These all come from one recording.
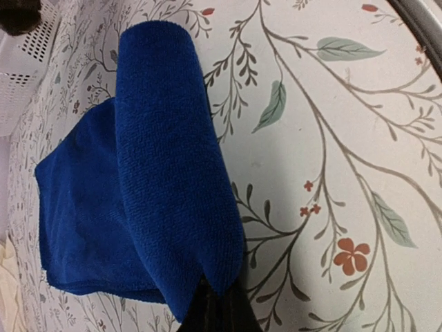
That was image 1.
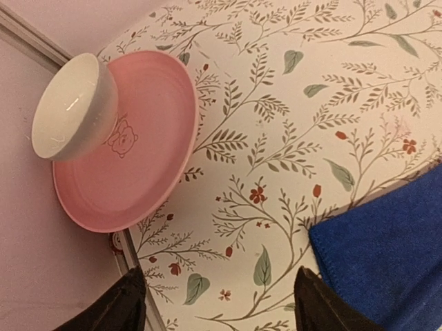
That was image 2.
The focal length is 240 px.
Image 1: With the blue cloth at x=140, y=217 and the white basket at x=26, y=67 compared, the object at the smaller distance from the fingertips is the blue cloth.
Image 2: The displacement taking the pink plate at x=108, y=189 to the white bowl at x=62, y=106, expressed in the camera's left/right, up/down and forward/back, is 2.7 inches to the left, 3.7 inches up and 0.1 inches forward.
